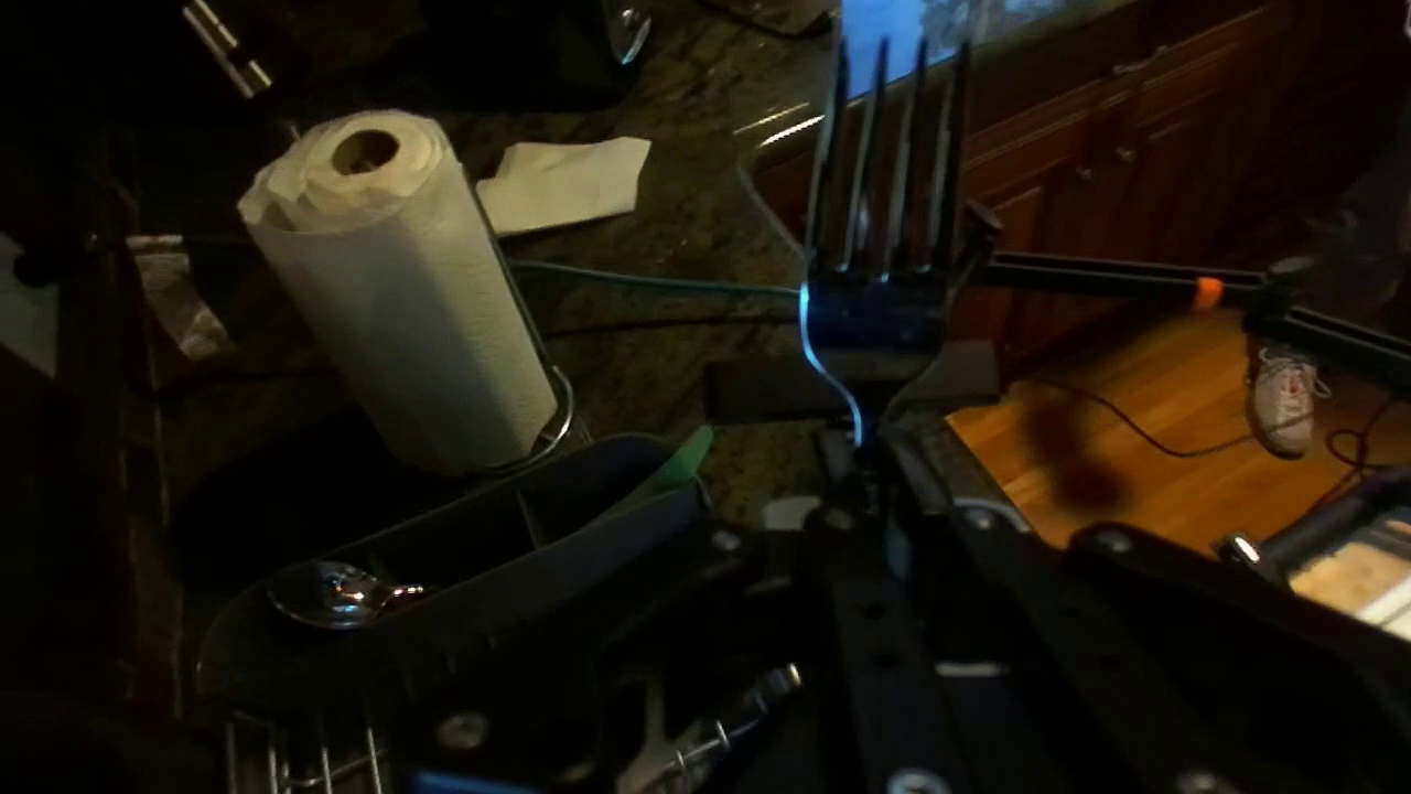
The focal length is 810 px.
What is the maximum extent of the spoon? approx. 3 inches
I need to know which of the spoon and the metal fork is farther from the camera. the spoon
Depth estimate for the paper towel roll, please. approx. 20 inches
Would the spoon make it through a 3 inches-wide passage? yes
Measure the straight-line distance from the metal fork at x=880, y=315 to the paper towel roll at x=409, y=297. approx. 17 inches
